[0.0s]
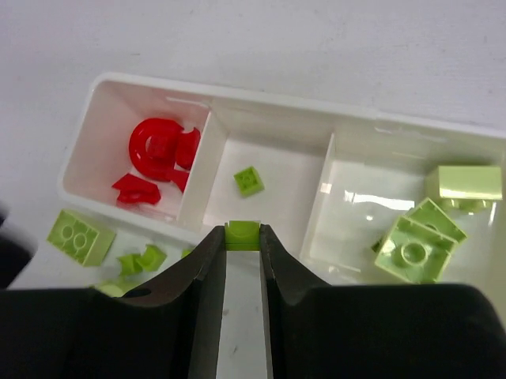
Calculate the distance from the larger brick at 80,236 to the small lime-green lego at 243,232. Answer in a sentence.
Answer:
A string stretched from the larger brick at 80,236 to the small lime-green lego at 243,232 would measure 17.8 centimetres.
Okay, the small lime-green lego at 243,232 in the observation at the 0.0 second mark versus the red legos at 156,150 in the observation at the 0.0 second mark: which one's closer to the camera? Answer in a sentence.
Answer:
Comparing how far the small lime-green lego at 243,232 in the observation at the 0.0 second mark and the red legos at 156,150 in the observation at the 0.0 second mark are from the camera, the nearer is the small lime-green lego.
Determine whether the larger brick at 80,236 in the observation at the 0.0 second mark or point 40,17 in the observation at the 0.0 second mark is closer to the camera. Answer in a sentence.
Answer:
In the comparison between the larger brick at 80,236 in the observation at the 0.0 second mark and point 40,17 in the observation at the 0.0 second mark, the closer to the camera is the larger brick at 80,236 in the observation at the 0.0 second mark.
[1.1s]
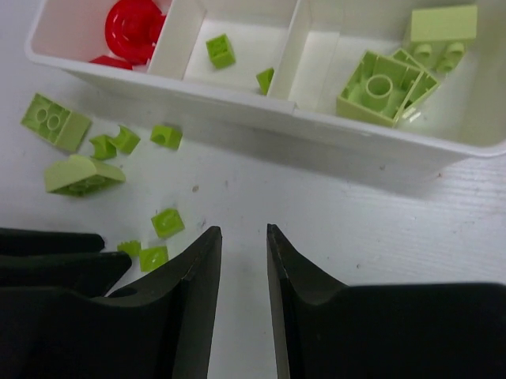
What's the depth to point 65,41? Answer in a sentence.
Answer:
The range from the camera to point 65,41 is 23.2 centimetres.
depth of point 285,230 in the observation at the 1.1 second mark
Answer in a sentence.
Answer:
The camera sees point 285,230 in the observation at the 1.1 second mark at a depth of 20.8 centimetres.
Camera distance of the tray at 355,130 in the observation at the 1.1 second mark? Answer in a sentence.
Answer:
The distance from the camera to the tray at 355,130 in the observation at the 1.1 second mark is 14.9 centimetres.
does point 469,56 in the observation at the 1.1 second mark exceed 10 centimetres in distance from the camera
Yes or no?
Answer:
Yes.
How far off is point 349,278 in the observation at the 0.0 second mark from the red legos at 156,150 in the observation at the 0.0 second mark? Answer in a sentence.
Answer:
distance from the red legos at 156,150 in the observation at the 0.0 second mark to point 349,278 in the observation at the 0.0 second mark is roughly 17.4 centimetres
